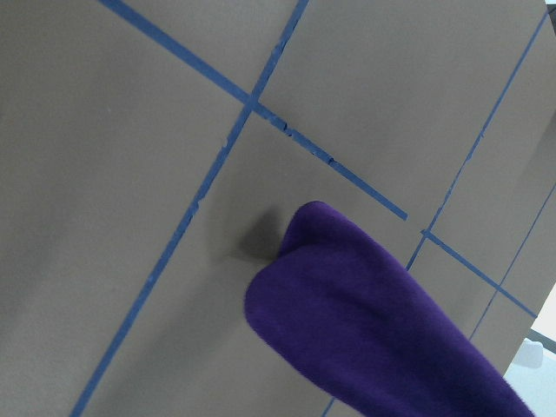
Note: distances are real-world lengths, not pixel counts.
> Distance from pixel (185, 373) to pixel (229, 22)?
0.349 metres
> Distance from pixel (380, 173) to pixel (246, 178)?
0.205 metres
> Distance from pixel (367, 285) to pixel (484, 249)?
0.523 metres
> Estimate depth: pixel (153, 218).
0.350 metres
